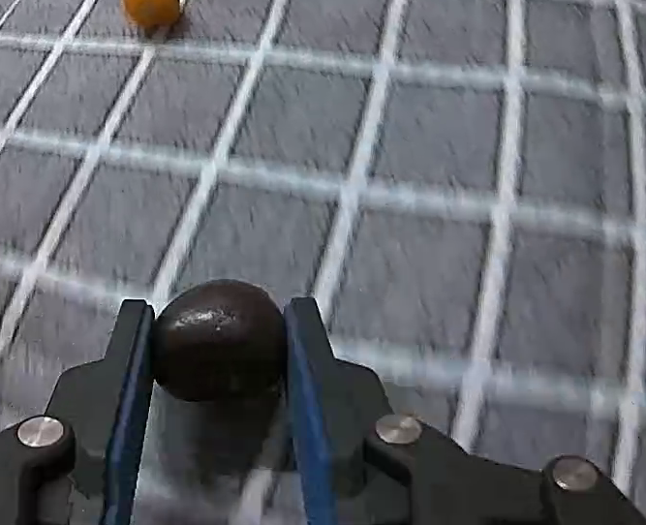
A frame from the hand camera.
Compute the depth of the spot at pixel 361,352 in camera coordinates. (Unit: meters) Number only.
0.135

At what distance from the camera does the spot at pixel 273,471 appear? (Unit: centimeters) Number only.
12.5

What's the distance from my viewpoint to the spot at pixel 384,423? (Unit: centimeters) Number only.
8.5

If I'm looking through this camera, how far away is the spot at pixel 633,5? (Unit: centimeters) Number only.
17.0

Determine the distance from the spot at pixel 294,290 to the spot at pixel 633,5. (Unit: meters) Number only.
0.149

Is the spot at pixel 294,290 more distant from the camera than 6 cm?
yep

